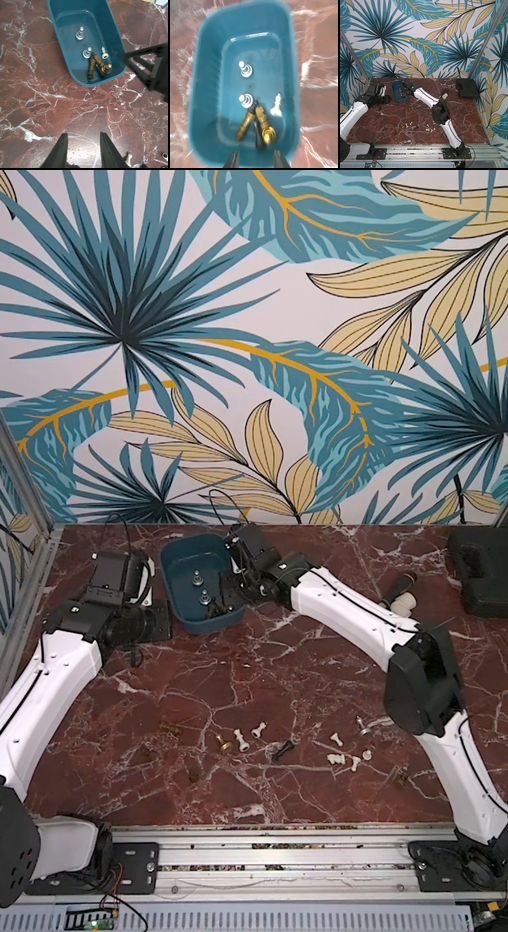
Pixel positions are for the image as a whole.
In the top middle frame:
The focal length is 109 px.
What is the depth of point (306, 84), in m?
0.203
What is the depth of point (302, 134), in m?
0.189
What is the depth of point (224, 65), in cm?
24.4
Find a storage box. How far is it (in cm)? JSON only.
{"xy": [207, 83], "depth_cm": 21.0}
